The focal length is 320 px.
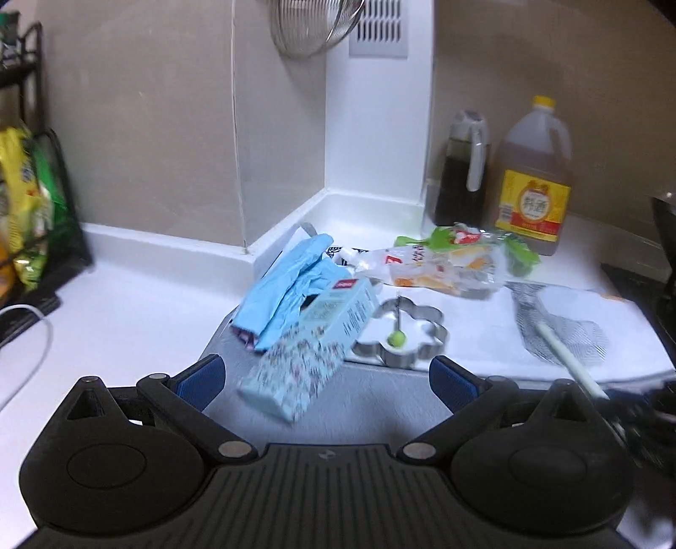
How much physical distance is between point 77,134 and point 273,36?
323mm

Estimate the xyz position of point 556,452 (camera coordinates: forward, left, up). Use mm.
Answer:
(48, -50, -37)

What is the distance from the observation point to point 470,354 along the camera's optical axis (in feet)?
0.870

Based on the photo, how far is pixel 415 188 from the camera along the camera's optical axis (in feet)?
1.524

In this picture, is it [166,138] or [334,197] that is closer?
[166,138]

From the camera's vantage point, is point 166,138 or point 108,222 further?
point 108,222

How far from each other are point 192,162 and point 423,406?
0.309m

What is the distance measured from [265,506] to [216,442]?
2.3 cm

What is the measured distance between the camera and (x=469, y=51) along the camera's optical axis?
0.419m

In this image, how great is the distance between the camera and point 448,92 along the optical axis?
0.477 meters

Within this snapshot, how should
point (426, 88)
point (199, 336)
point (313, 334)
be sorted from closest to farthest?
1. point (313, 334)
2. point (199, 336)
3. point (426, 88)

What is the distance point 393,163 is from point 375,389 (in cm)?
35.1

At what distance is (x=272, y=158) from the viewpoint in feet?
1.074

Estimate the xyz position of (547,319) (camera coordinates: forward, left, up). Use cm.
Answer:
(28.9, -24.5, -4.2)

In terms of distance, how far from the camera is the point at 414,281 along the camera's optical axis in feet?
1.149

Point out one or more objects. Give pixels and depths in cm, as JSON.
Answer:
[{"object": "metal flower-shaped mould", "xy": [402, 334], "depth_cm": 28.5}, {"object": "cooking wine jug", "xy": [535, 182], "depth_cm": 40.2}, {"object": "light blue flowered carton", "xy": [309, 351], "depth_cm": 23.0}, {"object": "crumpled blue glove", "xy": [281, 292], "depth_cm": 28.7}, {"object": "dark sauce bottle", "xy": [463, 169], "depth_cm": 45.9}, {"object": "black rack", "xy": [65, 184], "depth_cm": 31.9}]

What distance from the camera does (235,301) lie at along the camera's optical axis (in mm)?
347

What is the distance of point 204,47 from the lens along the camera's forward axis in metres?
0.218
